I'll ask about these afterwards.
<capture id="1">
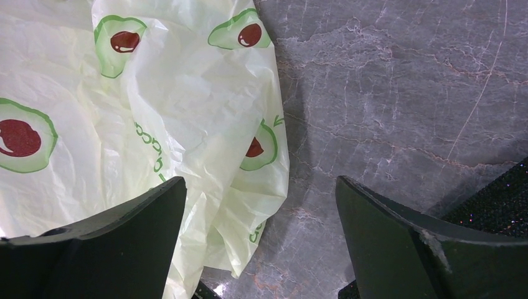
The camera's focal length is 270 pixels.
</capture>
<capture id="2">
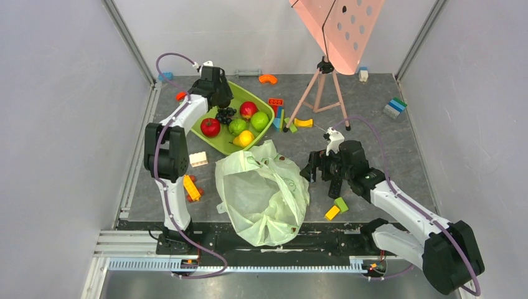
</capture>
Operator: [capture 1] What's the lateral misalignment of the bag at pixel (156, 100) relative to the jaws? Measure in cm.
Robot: 7.1 cm to the left
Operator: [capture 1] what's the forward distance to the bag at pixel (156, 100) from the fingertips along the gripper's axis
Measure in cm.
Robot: 5.9 cm
